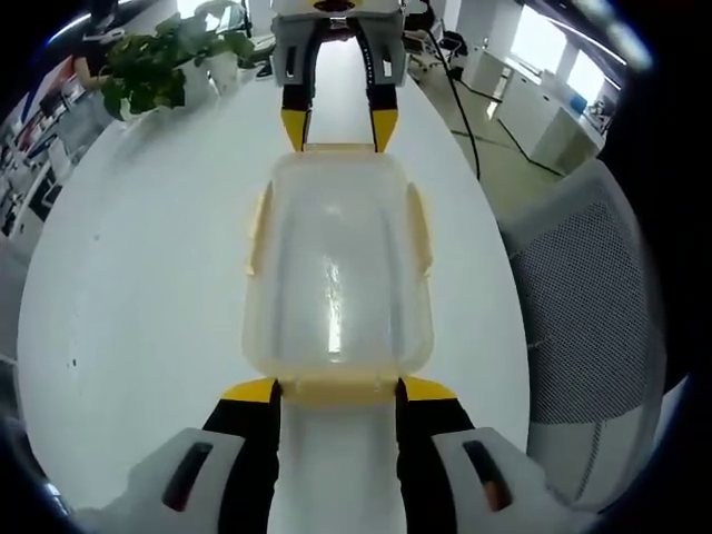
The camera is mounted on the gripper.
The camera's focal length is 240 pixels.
- what depth is the container at x=336, y=267 at
A: 0.184 meters
B: 0.103 meters
C: 0.032 meters
D: 0.057 meters
- A
- Find the depth of the surface at x=218, y=118.
A: 0.336 meters
B: 0.215 meters
C: 0.138 meters
D: 0.525 meters
- A
- Distance of the surface at x=450, y=340 from camera < 0.3 meters?
A: Yes
B: No
- A
- Which one is farther, camera-wise: the surface at x=213, y=162 or the surface at x=506, y=159?
A: the surface at x=213, y=162
B: the surface at x=506, y=159
- B
- Which lies at the greater depth: the surface at x=355, y=227 or the surface at x=512, y=129?
A: the surface at x=355, y=227
B: the surface at x=512, y=129
- B
- Work out how far the surface at x=512, y=129 is from the surface at x=523, y=167.
A: 0.971 meters
B: 0.656 meters
- B
